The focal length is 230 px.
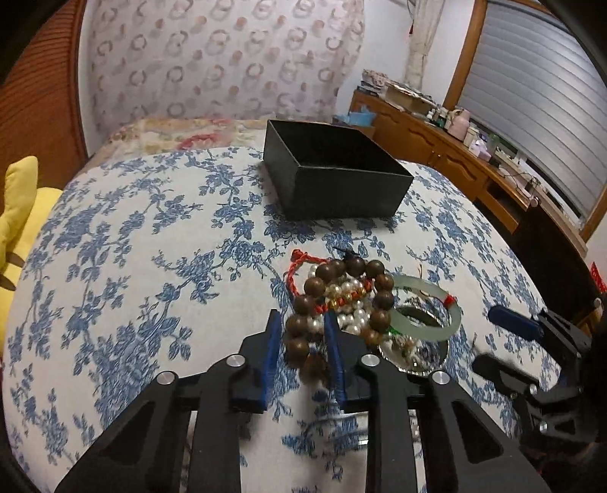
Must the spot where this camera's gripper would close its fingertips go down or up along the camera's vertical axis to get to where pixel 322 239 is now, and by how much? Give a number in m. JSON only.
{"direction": "up", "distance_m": 0.052}

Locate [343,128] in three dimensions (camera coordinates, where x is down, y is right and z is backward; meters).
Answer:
(-0.175, 0.053, -0.277)

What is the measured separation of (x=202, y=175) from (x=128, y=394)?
23.2cm

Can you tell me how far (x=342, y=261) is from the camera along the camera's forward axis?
0.166 metres

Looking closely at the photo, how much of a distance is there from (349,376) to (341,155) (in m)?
0.301

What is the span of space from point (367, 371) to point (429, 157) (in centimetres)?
164.0

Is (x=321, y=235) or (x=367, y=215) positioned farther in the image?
(x=367, y=215)

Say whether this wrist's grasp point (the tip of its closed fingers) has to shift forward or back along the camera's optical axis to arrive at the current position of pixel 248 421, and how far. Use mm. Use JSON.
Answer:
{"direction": "back", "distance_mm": 29}

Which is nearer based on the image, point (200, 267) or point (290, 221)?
point (200, 267)

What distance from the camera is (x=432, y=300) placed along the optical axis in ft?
0.608

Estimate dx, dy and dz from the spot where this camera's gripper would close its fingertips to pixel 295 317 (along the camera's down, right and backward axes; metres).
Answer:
(0.000, -0.004, -0.006)

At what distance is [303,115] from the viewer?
186.5cm

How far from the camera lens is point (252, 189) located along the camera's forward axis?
23.8 centimetres

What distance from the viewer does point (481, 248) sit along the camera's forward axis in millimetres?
268

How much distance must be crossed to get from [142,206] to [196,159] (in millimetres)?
108

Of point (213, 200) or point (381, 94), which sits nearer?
point (213, 200)

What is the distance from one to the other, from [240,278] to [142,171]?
21.2 centimetres

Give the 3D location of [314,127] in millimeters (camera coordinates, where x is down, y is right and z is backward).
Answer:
(-168, 14, -265)

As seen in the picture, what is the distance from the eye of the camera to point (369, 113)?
1635mm

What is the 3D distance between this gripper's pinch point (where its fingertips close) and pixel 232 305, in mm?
50

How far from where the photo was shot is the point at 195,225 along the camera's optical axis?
187 millimetres

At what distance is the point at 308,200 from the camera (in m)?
0.198

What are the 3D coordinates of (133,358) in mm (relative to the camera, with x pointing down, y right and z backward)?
(62, -104, -106)

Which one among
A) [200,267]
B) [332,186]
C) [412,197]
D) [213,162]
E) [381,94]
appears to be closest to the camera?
[200,267]

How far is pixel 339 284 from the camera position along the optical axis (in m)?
0.155

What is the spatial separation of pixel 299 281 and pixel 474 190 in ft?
4.570

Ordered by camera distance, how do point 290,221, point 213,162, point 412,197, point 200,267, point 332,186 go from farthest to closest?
1. point 412,197
2. point 213,162
3. point 290,221
4. point 332,186
5. point 200,267
